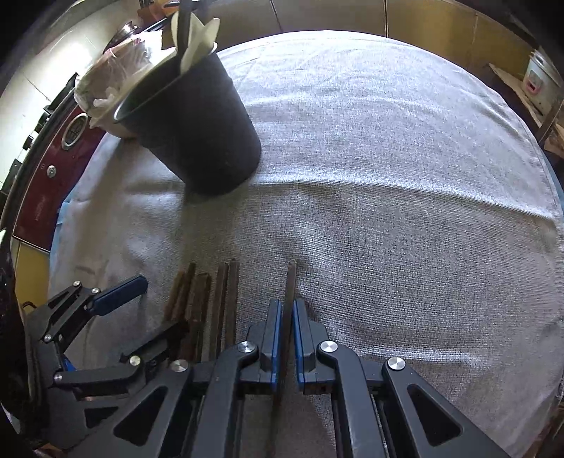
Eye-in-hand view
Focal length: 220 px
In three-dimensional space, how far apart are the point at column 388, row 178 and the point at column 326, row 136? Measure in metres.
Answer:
Estimated: 0.063 metres.
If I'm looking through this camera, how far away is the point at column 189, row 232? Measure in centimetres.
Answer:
The camera is 16.5 centimetres from the point at column 189, row 232.
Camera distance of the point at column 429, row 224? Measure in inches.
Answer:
That's 4.8 inches.
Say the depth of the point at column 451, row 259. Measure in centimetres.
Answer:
11.2 centimetres from the camera.
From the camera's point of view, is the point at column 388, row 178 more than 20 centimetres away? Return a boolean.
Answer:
false
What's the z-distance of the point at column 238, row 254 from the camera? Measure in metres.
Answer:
Roughly 0.148 metres from the viewpoint.
